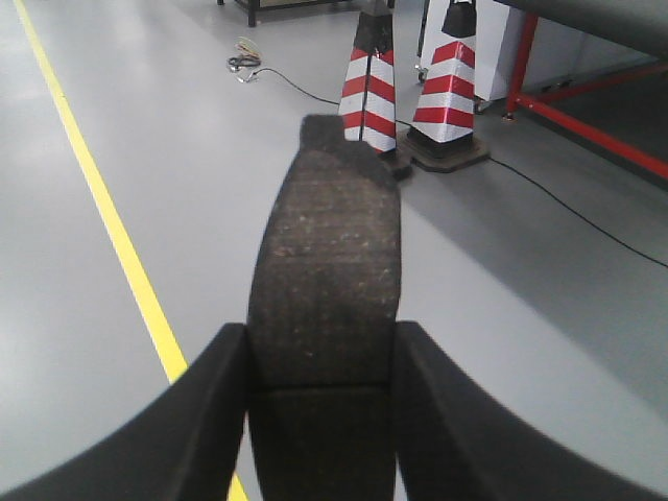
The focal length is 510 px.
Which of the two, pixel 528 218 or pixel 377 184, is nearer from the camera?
pixel 377 184

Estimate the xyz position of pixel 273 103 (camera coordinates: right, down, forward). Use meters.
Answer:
(-0.247, -0.631, 2.625)

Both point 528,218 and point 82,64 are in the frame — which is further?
point 82,64

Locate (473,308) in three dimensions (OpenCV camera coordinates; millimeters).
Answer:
(452, 244, 1541)

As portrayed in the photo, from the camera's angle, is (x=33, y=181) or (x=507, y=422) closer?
(x=507, y=422)

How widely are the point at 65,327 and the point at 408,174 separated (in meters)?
1.354

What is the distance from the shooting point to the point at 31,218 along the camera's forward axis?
5.932ft

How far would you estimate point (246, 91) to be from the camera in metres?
2.732

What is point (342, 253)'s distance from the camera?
12.3cm

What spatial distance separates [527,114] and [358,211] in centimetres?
269.5

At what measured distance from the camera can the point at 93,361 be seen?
4.414 ft

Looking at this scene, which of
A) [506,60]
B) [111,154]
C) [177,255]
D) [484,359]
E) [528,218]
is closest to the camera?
[484,359]

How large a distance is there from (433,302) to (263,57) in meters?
2.126

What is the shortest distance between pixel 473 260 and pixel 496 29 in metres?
1.210

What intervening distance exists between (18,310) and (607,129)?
2.477m

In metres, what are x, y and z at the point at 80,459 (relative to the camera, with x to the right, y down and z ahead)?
(-0.036, 0.034, 0.076)

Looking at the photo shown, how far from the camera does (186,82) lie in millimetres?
2780

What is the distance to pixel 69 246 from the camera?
169.7 cm

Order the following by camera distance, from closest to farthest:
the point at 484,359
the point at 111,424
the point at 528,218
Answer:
the point at 111,424 → the point at 484,359 → the point at 528,218

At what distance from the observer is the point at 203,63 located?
3012 millimetres

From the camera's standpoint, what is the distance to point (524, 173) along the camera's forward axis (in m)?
2.152

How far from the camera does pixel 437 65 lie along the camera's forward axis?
6.812 ft

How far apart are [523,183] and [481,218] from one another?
0.332 m
